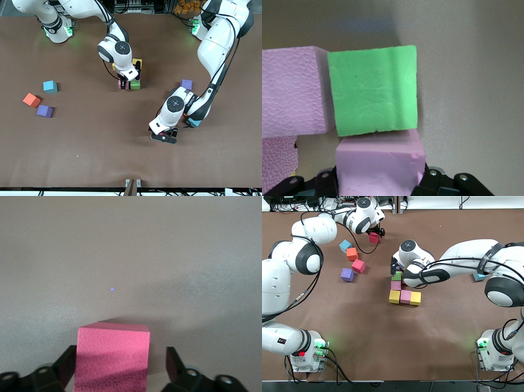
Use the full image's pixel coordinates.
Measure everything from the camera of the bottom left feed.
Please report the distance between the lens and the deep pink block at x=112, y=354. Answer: Roughly 12.9 centimeters
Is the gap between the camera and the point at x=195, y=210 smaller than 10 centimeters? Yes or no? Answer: No
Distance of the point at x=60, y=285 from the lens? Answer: Roughly 19.3 centimeters
